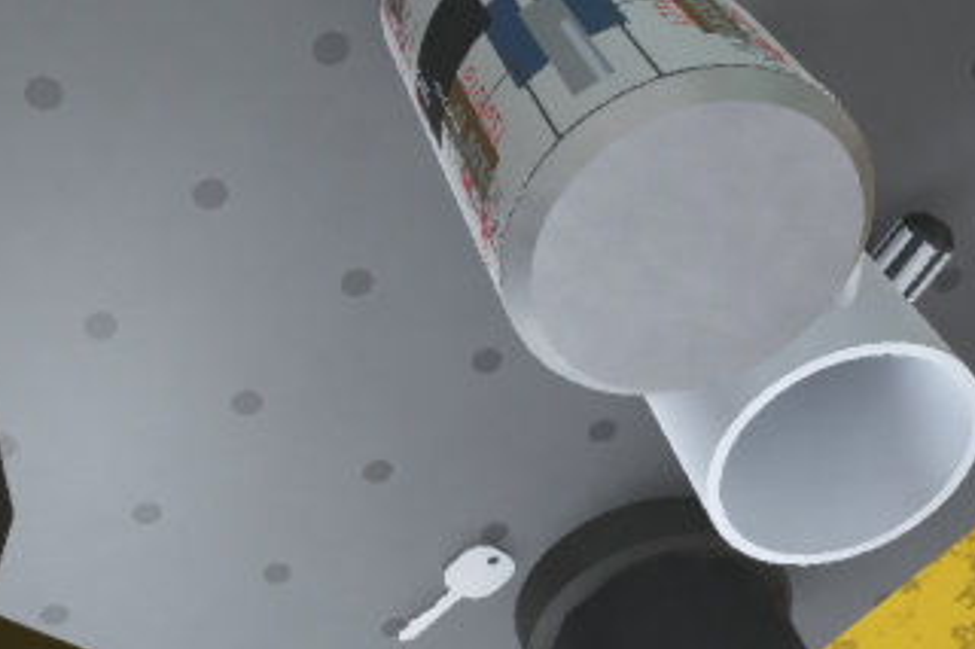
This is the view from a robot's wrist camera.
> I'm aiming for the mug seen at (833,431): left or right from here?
Right.
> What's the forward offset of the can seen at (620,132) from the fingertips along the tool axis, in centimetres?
Around 9.4 cm to go.
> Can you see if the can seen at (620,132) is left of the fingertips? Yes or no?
No
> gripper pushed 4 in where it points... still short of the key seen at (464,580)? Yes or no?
Yes
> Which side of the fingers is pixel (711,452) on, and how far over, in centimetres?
Should be 6.4 cm right.
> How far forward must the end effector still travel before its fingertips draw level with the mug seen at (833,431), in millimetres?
About 170 mm, forward only.
